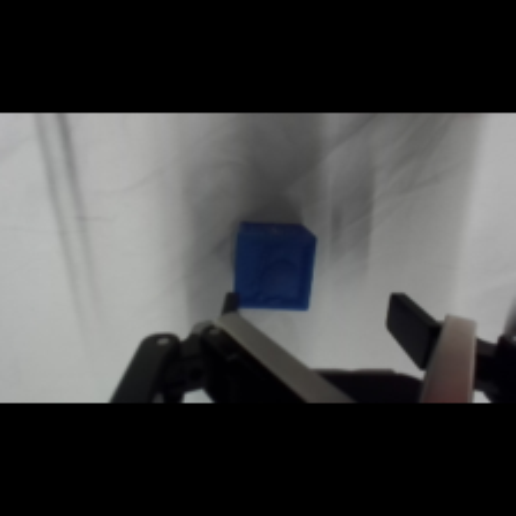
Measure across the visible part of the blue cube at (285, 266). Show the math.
Physical span ~ 5.4 cm
Endpoints: (237, 264), (313, 268)
Span in the image = sqrt((313 - 237)**2 + (268 - 264)**2) = 76 px
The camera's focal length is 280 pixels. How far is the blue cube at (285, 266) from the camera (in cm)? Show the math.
Distance = focal length * physical span / span in the image = 280 * 5.4 / 76 = 19.9 cm
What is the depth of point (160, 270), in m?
0.243
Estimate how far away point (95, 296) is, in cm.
24.7
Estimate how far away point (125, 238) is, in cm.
23.5
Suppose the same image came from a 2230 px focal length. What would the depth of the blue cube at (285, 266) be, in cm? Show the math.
Distance = focal length * physical span / span in the image = 2230 * 5.4 / 76 = 158.4 cm
